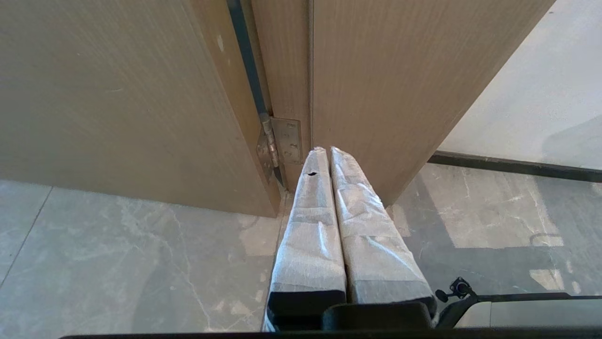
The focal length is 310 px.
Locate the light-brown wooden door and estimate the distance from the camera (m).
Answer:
(118, 94), 0.342 m

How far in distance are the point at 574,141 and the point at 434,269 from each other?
1.314 ft

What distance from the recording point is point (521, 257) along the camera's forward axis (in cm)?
69.0

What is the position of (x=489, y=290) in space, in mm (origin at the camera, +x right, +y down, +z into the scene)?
(408, 250, 663)

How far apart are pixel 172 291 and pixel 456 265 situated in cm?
63.4

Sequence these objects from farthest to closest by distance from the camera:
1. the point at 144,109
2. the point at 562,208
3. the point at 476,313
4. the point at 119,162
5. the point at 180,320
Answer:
the point at 562,208
the point at 180,320
the point at 119,162
the point at 476,313
the point at 144,109

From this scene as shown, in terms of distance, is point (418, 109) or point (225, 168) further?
point (225, 168)

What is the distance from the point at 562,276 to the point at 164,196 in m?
0.902

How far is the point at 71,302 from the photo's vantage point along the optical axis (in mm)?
679

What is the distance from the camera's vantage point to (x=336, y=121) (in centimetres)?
41.8

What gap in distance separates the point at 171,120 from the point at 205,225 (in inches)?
16.04

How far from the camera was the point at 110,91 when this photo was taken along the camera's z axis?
0.336 m

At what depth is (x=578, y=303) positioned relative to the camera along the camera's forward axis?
1.398 ft

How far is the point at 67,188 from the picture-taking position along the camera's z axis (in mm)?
773

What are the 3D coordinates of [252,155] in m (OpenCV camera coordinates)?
(-0.070, -0.027, 0.433)

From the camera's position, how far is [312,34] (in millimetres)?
294

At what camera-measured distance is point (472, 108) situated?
0.596 m

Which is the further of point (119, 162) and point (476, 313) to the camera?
point (119, 162)
